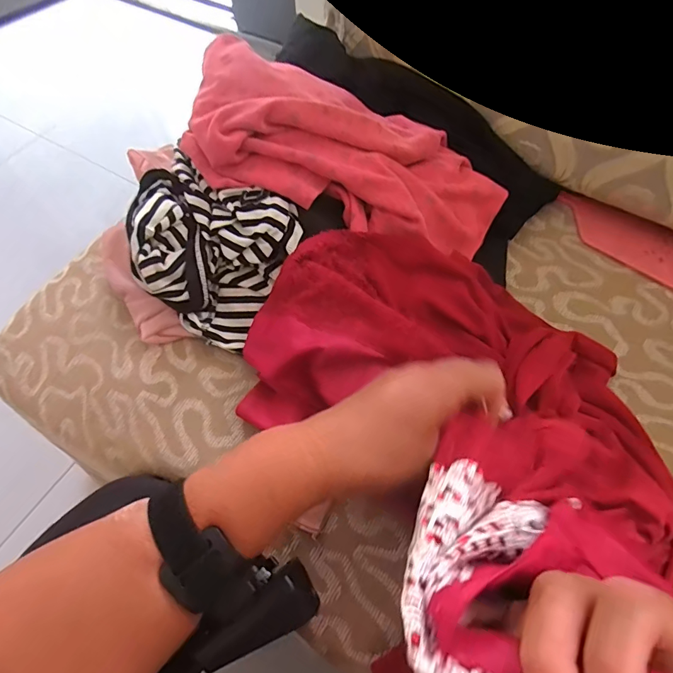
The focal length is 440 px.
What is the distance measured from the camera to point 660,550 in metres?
0.29

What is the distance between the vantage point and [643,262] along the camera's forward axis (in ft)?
1.54

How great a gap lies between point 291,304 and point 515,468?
0.21m

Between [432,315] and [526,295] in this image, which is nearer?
[432,315]

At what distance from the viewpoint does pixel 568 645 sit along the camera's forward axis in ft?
0.51

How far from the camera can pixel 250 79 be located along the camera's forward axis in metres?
0.43

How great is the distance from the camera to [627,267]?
1.541ft

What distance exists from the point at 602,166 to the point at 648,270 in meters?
0.12

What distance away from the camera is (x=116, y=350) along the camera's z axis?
1.442 ft

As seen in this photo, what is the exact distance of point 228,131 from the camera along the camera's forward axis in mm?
398

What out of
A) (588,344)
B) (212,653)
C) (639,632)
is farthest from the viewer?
(588,344)

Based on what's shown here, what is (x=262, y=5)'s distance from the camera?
136.2 centimetres

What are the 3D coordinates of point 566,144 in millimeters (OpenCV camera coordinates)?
(244, -204, 466)

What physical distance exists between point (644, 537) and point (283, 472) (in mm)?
247

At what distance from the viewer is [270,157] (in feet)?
1.34

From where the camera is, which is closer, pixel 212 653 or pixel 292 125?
pixel 212 653

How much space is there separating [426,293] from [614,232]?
254mm

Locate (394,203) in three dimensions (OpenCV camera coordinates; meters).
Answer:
(0.054, -0.125, 0.410)

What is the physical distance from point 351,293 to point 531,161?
0.29 metres

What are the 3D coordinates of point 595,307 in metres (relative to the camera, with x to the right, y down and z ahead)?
(0.263, -0.029, 0.446)

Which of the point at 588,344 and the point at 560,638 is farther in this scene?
the point at 588,344

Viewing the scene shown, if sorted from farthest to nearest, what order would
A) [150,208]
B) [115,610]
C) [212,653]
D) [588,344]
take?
1. [150,208]
2. [588,344]
3. [212,653]
4. [115,610]

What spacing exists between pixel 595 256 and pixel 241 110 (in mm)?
394
